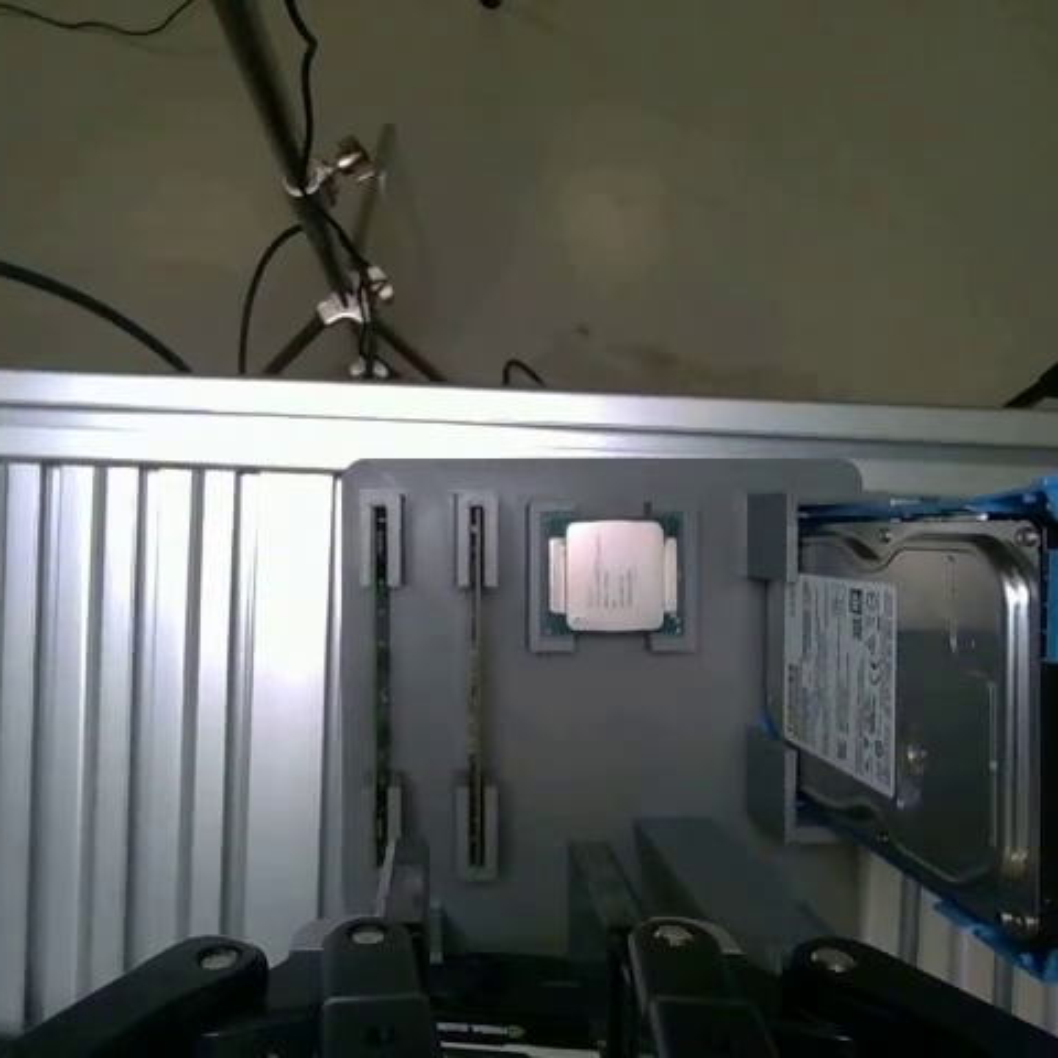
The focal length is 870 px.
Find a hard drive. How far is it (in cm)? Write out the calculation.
Pixel: (951, 748)
Endpoints: (946, 516), (946, 898)
Size in the image = 898 − 516 = 382 px
Real size ≈ 10.1 cm
Depth = focal length × real size / size in the image = 870 × 10.1 / 382 = 23.0 cm
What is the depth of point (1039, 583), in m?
0.197
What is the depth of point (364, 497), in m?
0.328
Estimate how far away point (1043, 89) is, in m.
1.220
